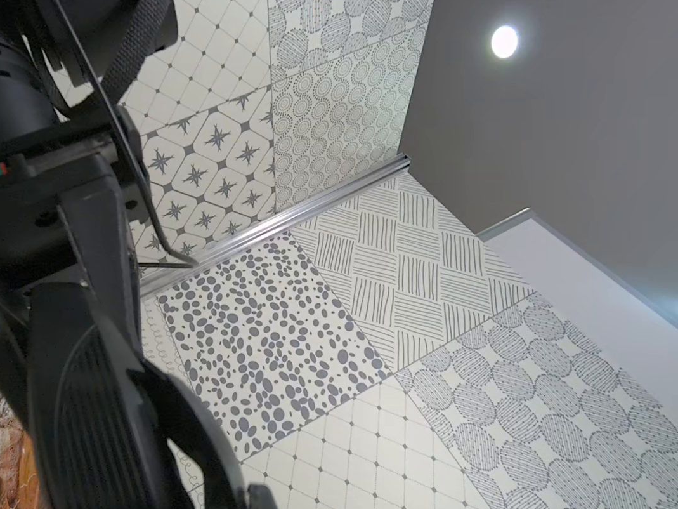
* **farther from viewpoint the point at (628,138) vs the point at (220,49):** point at (628,138)
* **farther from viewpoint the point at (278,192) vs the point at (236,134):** point at (278,192)
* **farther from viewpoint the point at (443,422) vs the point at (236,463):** point at (443,422)
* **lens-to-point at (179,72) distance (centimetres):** 62.6
